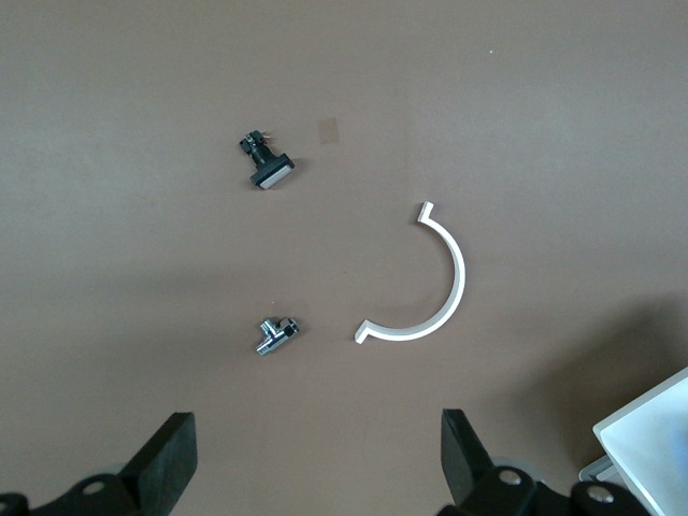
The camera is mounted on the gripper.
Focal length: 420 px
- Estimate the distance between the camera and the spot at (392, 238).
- 52.3 cm
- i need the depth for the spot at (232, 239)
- 52.1 cm
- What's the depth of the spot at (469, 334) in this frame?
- 54.2 cm
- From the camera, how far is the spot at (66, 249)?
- 52.1 cm
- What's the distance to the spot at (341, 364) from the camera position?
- 54.7 cm
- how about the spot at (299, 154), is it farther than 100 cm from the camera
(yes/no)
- No
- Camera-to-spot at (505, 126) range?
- 50.4 cm
